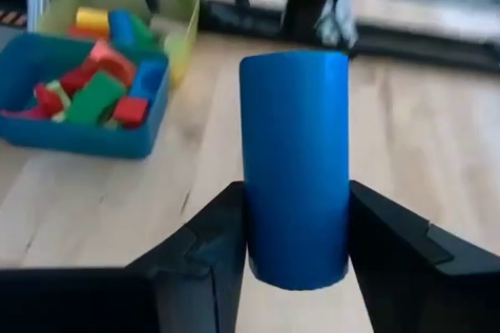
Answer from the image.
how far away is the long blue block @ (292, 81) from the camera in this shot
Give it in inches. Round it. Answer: around 3 in
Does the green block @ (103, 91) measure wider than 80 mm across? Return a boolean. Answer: false
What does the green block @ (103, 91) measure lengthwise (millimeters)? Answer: around 60 mm
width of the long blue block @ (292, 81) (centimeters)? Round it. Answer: around 3 cm
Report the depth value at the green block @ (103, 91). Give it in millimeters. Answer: around 358 mm
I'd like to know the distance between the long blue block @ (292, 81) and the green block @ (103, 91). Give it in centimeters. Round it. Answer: around 33 cm
